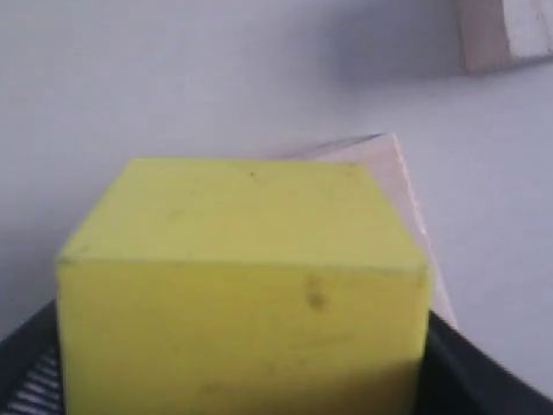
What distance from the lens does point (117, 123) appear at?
270 millimetres

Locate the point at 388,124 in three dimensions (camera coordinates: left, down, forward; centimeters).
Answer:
(-5.2, -3.9, 27.2)

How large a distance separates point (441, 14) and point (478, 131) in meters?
0.056

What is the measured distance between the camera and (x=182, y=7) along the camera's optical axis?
265mm

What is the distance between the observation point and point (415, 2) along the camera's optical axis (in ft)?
0.873

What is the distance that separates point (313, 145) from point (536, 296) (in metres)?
0.124

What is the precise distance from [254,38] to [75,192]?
113mm

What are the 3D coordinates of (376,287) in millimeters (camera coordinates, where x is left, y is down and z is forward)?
(-14, 11, 81)

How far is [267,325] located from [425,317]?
0.023 metres

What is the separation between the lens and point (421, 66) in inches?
10.60

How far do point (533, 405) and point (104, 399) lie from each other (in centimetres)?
5.9

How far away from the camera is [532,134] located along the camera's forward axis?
0.897 ft

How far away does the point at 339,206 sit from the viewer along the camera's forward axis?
10.1cm

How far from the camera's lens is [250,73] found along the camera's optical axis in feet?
0.881

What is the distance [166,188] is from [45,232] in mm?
194

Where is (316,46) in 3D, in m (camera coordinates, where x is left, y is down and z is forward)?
(-0.019, -0.075, 0.268)

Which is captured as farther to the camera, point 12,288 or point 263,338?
point 12,288

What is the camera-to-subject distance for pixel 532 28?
218 millimetres

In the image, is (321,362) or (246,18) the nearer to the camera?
(321,362)

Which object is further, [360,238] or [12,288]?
[12,288]

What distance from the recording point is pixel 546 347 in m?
0.284
